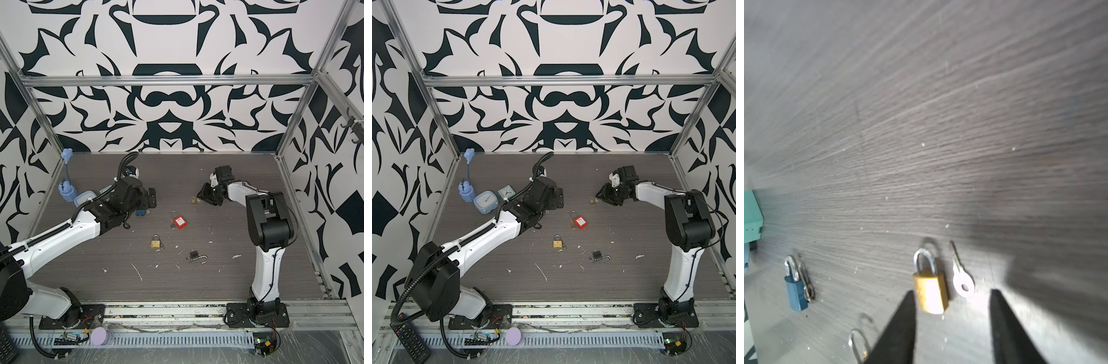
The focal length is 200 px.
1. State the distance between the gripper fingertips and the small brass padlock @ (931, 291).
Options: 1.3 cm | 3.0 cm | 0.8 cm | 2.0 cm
3.0 cm
